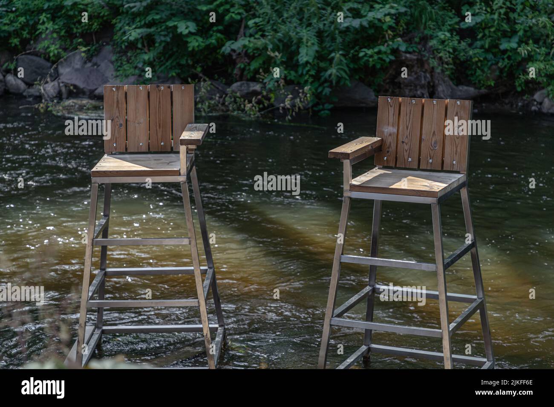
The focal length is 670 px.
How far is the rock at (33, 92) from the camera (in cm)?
1228.9
